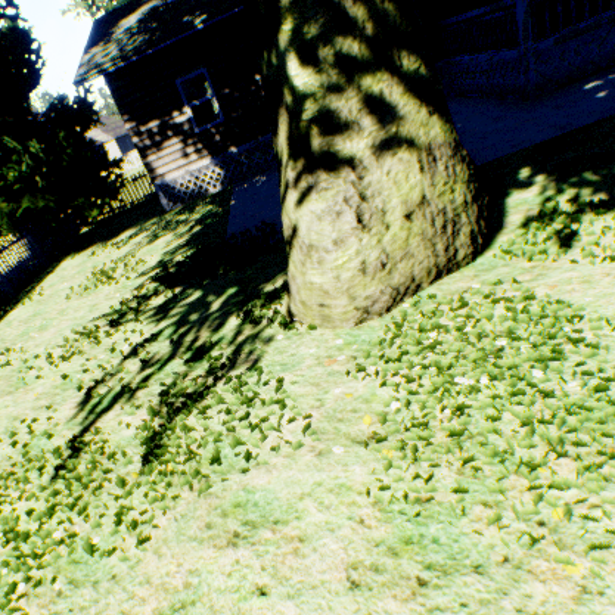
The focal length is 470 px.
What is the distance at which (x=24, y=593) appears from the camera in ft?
10.4

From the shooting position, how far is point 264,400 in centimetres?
458

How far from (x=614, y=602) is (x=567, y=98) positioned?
1130cm

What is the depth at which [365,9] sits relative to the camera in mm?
4984

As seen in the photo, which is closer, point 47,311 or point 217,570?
point 217,570

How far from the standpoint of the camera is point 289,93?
526 centimetres

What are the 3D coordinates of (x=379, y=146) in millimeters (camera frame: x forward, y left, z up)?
(5286, -699, 1620)

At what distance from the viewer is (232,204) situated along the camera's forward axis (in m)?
14.0

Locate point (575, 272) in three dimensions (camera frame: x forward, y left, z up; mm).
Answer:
(5048, -2553, 294)

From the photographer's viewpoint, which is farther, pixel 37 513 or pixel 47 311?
pixel 47 311

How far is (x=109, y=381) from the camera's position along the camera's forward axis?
6141mm

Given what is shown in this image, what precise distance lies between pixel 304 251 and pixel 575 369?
2.84 m

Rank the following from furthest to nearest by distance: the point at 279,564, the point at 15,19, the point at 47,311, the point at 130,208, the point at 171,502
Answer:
the point at 130,208
the point at 15,19
the point at 47,311
the point at 171,502
the point at 279,564

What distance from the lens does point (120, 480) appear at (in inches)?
160

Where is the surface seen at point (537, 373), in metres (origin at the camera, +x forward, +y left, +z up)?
(3.82, -1.72, -0.54)

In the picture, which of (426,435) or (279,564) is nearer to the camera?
(279,564)

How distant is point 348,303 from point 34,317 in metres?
8.62

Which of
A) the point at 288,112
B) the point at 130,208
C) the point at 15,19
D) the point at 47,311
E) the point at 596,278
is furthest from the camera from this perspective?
the point at 130,208

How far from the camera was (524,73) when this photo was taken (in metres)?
12.1

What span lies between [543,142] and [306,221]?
5743 mm

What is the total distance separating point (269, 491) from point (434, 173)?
383 centimetres

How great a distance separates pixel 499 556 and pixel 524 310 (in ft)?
8.40

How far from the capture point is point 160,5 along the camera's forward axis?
16.9 meters
